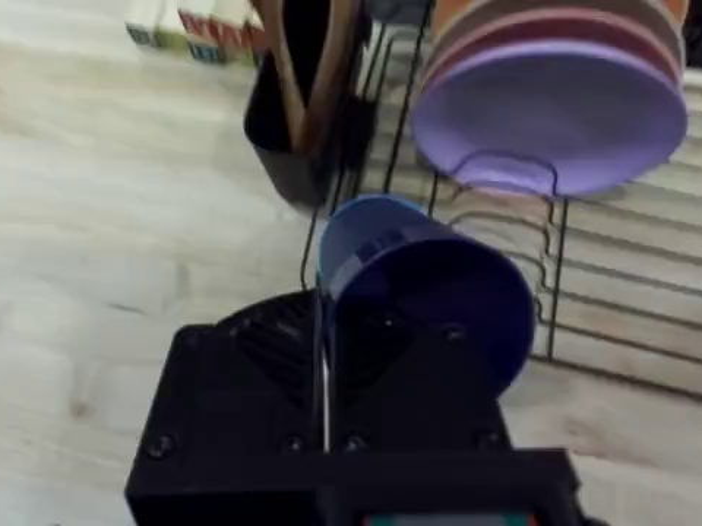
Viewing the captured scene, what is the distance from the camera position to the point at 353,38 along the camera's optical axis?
362 millimetres

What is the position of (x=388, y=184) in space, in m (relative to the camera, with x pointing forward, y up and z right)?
(0.464, 0.068, 0.032)

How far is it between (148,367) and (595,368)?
0.35 metres

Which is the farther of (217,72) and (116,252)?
(217,72)

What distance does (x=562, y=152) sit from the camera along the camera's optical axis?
426mm

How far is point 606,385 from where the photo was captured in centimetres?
43.4

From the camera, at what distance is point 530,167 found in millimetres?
444

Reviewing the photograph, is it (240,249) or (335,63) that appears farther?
(240,249)

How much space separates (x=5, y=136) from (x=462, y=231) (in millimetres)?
417

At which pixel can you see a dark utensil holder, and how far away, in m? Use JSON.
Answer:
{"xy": [299, 132], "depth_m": 0.380}

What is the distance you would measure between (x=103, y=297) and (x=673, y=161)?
1.662 ft

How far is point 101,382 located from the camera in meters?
0.41

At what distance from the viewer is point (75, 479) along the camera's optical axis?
1.282 ft

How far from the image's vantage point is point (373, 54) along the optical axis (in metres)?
0.50

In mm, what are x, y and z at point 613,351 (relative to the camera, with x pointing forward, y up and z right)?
(441, -70, 208)

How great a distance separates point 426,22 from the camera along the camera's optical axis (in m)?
0.49

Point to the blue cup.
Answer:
[430, 285]

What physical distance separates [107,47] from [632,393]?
550 millimetres

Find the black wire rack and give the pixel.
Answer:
(663,306)

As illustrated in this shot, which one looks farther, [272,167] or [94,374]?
[94,374]
